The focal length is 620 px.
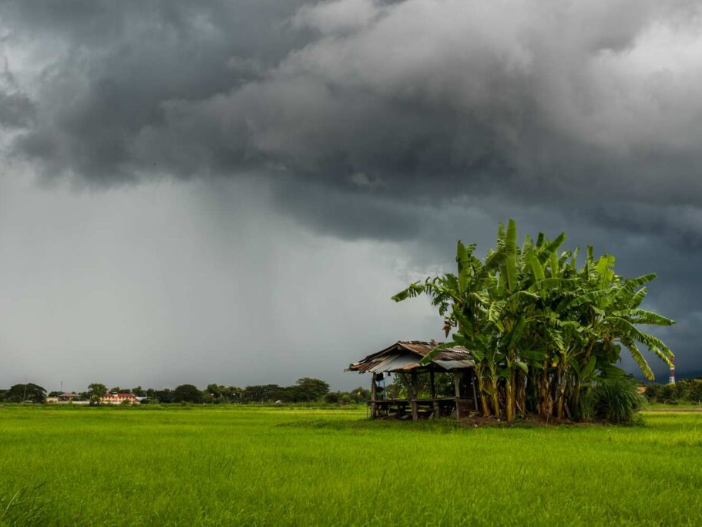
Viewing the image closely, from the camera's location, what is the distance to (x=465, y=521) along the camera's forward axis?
5.40 metres

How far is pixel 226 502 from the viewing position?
20.1 feet

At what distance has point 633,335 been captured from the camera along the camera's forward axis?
20.2m

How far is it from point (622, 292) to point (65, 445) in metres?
16.9

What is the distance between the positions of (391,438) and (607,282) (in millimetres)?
11008

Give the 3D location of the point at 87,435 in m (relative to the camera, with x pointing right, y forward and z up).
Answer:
(-6.78, 16.22, -4.43)

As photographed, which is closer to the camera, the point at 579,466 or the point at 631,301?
the point at 579,466

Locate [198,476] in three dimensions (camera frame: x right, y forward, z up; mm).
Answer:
(-1883, 7744, -2631)

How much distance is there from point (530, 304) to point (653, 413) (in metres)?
15.9

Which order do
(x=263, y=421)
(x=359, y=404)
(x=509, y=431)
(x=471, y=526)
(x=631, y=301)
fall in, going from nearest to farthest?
(x=471, y=526), (x=509, y=431), (x=631, y=301), (x=263, y=421), (x=359, y=404)

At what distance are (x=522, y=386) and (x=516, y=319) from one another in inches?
99.8

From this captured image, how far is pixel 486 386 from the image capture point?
68.7 feet

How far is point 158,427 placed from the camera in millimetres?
20236

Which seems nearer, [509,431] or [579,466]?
[579,466]

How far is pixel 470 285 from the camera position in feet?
67.5

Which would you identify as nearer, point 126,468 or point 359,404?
point 126,468

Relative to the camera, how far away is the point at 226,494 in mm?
6564

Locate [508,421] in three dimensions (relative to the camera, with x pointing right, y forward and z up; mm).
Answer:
(4999, 19543, -4999)

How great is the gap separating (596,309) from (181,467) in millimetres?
14767

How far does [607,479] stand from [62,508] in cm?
623

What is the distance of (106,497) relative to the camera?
6409mm

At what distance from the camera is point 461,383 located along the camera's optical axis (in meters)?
25.9

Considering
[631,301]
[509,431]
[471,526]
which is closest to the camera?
[471,526]
